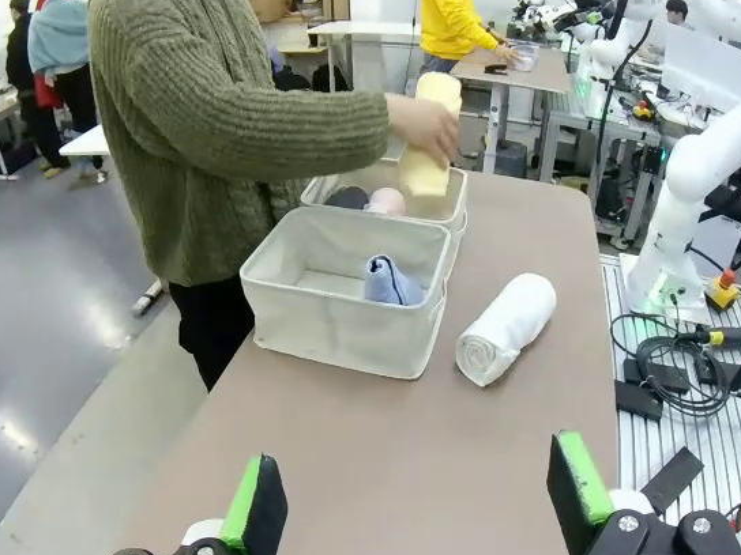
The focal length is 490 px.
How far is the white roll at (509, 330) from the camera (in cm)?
74.9
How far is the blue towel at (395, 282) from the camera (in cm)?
64.9
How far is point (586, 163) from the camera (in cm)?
301.8
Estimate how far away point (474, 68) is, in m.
2.216
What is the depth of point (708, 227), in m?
1.917
